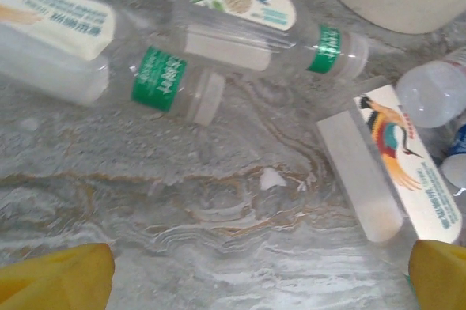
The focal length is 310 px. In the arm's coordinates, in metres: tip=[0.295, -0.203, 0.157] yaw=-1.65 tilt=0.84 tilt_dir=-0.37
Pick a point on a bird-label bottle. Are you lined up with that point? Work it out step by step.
Bird-label bottle: at (398, 194)
Spot straight below the gripper: (200, 256)
Error right in the picture ≈ 0.123 m
Error up in the picture ≈ 0.041 m
Picture right, in the arm's axes = (cos(yaw), sin(yaw)) = (cos(-1.65), sin(-1.65)) = (-0.079, -0.997)
Picture up, in the arm's axes = (-sin(yaw), cos(yaw)) = (0.997, -0.079)
Move = error right × picture right + error up × picture up = 0.123 × (-0.079, -0.997) + 0.041 × (0.997, -0.079) = (0.031, -0.126) m
Target = tip + move = (0.295, -0.203) + (0.031, -0.126) = (0.326, -0.329) m
Distance to move = √(0.031² + (-0.126)²) = 0.130 m
Lined up (within 0.02 m)? 0.130 ≥ 0.02, so no
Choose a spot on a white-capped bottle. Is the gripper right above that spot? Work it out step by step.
White-capped bottle: at (437, 90)
Spot straight below the gripper: (200, 256)
Error right in the picture ≈ 0.177 m
Error up in the picture ≈ 0.128 m
Picture right, in the arm's axes = (cos(yaw), sin(yaw)) = (cos(-1.65), sin(-1.65)) = (-0.079, -0.997)
Picture up, in the arm's axes = (-sin(yaw), cos(yaw)) = (0.997, -0.079)
Move = error right × picture right + error up × picture up = 0.177 × (-0.079, -0.997) + 0.128 × (0.997, -0.079) = (0.114, -0.187) m
Target = tip + move = (0.295, -0.203) + (0.114, -0.187) = (0.409, -0.390) m
Distance to move = √(0.114² + (-0.187)²) = 0.219 m
Lined up (within 0.02 m)? 0.219 ≥ 0.02, so no
